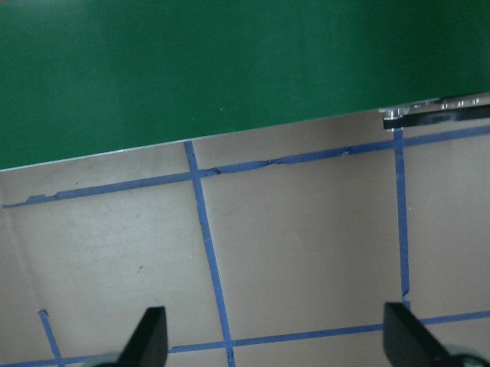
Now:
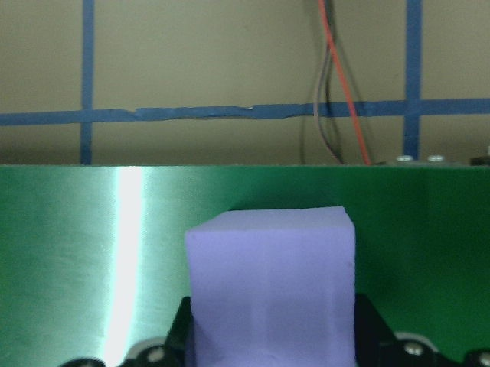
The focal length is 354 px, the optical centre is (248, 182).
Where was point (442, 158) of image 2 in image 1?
out of view
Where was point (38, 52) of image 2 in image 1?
out of view
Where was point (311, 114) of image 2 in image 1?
out of view
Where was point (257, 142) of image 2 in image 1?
out of view
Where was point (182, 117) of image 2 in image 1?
out of view
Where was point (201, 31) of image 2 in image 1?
out of view
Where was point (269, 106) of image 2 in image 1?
out of view
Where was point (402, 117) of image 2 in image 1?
out of view
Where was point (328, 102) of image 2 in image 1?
out of view
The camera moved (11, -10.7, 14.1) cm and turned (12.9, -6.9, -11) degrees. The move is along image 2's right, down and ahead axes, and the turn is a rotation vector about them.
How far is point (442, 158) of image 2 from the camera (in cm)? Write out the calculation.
Same point in image 1: out of view, so can't triangulate
Depth by eye ~ 23.2 cm
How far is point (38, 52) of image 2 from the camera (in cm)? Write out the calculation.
Same point in image 1: out of view, so can't triangulate
Depth by eye ~ 28.6 cm
